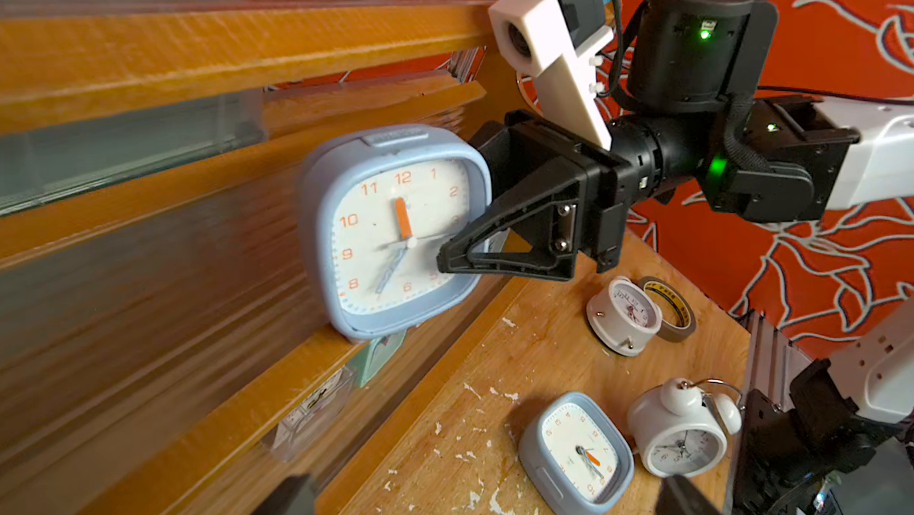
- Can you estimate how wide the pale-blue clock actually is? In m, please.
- Around 0.096 metres across.
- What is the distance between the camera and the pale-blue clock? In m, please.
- About 0.220 metres.
